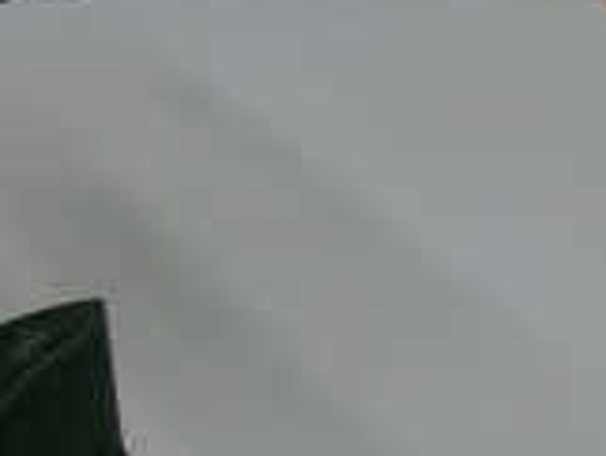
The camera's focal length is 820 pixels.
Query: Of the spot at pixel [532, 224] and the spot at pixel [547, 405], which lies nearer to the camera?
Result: the spot at pixel [547, 405]
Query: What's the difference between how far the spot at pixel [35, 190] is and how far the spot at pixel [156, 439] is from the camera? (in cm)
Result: 10.8cm
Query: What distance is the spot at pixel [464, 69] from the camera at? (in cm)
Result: 42.8cm
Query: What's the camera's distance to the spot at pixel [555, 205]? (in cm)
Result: 33.7cm
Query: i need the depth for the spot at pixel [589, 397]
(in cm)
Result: 25.9cm
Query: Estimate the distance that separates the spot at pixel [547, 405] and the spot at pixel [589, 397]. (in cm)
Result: 1.4cm
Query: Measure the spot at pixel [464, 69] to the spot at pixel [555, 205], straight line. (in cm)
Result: 11.9cm
